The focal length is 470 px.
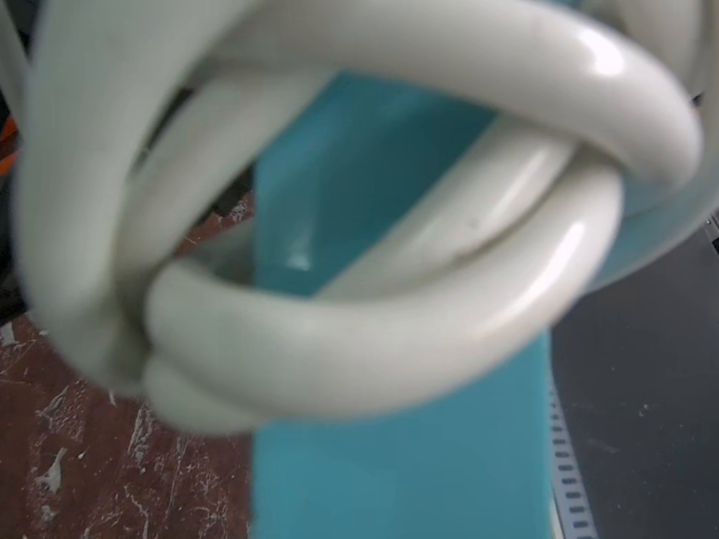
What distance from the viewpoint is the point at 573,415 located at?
1.619 ft

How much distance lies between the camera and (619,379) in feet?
1.744

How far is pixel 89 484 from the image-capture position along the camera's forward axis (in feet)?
1.182

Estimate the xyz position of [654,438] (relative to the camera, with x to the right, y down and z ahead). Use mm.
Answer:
(321, 168, 506)

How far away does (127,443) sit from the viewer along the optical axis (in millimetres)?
377

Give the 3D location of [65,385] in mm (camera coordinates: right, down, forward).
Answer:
(-217, 78, 383)

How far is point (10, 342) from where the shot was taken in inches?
15.17

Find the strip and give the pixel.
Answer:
(403,518)

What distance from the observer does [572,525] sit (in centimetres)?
44.1

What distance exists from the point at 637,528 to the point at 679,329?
0.860 ft

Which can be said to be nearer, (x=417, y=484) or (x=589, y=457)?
(x=417, y=484)

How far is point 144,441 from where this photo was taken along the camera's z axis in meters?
0.380

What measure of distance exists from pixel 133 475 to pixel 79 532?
0.132ft

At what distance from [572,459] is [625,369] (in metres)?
0.140

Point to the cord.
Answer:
(379, 142)

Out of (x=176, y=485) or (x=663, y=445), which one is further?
(x=663, y=445)

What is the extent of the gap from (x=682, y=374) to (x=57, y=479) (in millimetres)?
635

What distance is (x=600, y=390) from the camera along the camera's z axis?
20.38 inches

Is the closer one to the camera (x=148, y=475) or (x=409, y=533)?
(x=409, y=533)
